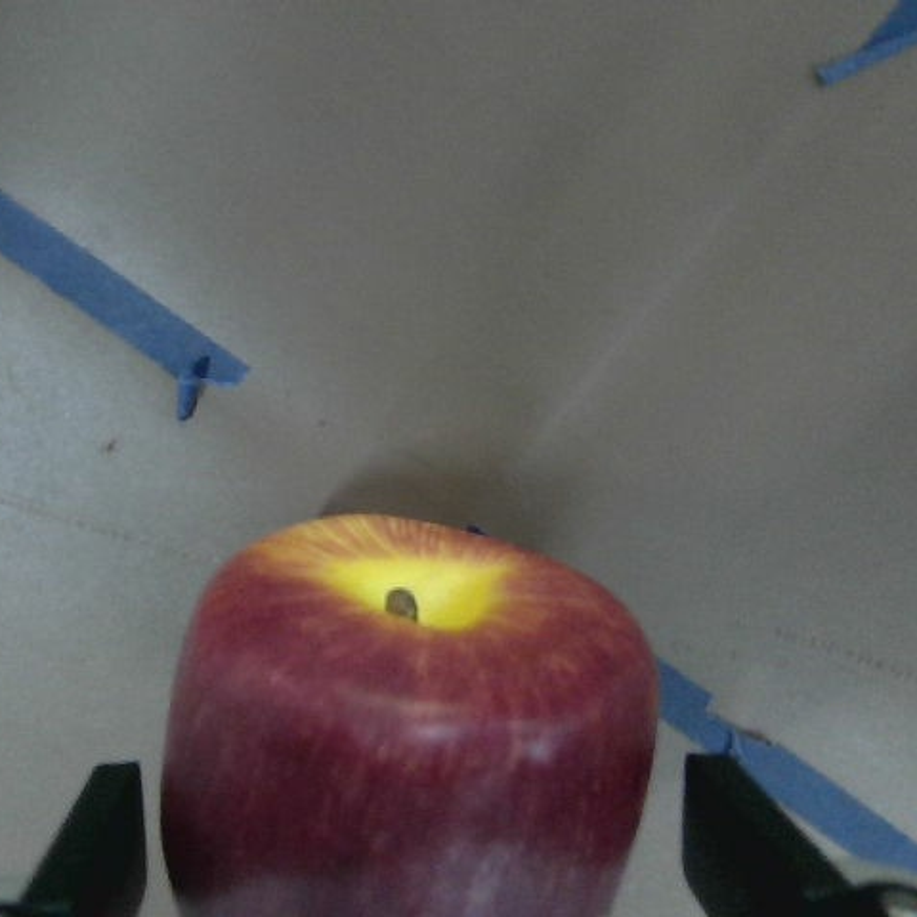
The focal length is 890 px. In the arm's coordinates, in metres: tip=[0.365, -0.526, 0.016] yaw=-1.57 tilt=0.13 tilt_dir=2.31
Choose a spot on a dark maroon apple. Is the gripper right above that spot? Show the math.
Dark maroon apple: at (411, 717)
Going straight down, the gripper lands at: (409, 722)
Error right in the image: about 0.003 m
Error up in the image: about 0.038 m
Image right, in the arm's axes = (cos(yaw), sin(yaw)) = (cos(-1.57), sin(-1.57)) = (0.001, -1.000)
Image up, in the arm's axes = (-sin(yaw), cos(yaw)) = (1.000, 0.001)
Move = error right * image right + error up * image up = 0.003 * (0.001, -1.000) + 0.038 * (1.000, 0.001) = (0.038, -0.003) m
Target = tip + move = (0.365, -0.526) + (0.038, -0.003) = (0.403, -0.529) m
Length of the move = sqrt(0.038^2 + (-0.003)^2) = 0.038 m
Lined up (within 0.02 m)? 0.038 >= 0.02, so no
